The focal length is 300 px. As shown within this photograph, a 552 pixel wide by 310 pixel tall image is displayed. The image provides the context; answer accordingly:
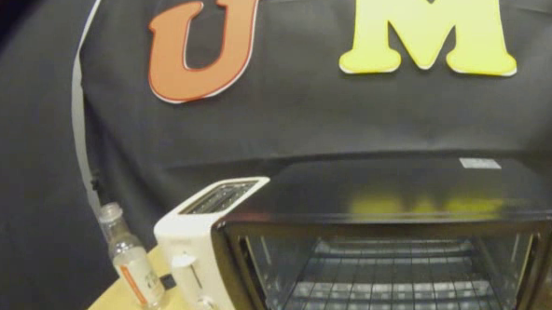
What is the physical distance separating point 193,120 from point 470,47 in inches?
22.86

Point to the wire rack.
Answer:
[392,289]

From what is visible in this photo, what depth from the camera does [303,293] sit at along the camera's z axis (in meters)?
0.320

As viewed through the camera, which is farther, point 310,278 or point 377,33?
point 377,33

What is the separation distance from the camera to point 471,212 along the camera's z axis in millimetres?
176

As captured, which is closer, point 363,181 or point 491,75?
point 363,181

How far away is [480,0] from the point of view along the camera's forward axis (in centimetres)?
43.6

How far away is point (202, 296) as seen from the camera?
1.150ft

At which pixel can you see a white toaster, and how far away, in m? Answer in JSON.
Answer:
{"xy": [201, 252], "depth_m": 0.329}

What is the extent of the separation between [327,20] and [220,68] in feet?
0.784

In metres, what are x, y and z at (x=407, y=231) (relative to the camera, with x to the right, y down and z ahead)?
(0.088, 0.059, 0.183)

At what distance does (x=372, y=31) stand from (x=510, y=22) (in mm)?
284

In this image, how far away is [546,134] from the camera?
1.335 feet

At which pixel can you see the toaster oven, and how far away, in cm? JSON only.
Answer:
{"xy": [407, 252], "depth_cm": 37.7}

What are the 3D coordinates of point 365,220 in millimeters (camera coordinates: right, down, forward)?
(61, 52, 197)

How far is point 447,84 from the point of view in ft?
1.573

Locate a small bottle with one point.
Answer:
[129,261]

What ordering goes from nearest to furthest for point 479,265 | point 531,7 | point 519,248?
point 519,248
point 479,265
point 531,7

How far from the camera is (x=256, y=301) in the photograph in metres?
0.255

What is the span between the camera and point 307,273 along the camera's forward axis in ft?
1.180

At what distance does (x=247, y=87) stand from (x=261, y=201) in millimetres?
387
